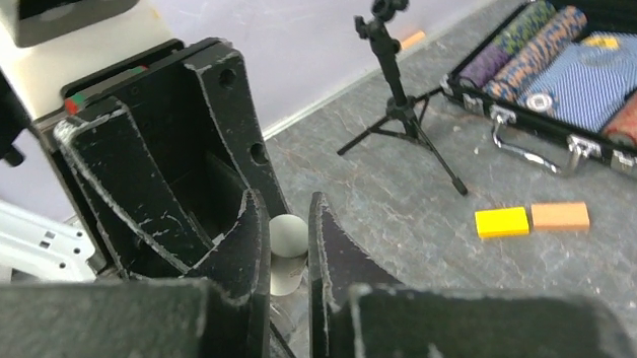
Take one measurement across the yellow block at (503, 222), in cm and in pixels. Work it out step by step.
Physical size ≈ 4.9 cm
Opposite edges: (477, 225), (526, 220)
Size in the image = √((526 − 477)² + (225 − 220)²) = 49 px
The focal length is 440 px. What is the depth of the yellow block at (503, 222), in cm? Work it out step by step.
Distance from the camera = focal length × physical size ÷ size in the image = 440 × 4.9 ÷ 49 = 44.0 cm
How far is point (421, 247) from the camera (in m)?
0.493
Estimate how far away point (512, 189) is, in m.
0.496
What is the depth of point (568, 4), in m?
0.595
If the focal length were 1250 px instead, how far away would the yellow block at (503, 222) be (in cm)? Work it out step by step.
Distance from the camera = focal length × physical size ÷ size in the image = 1250 × 4.9 ÷ 49 = 125.0 cm
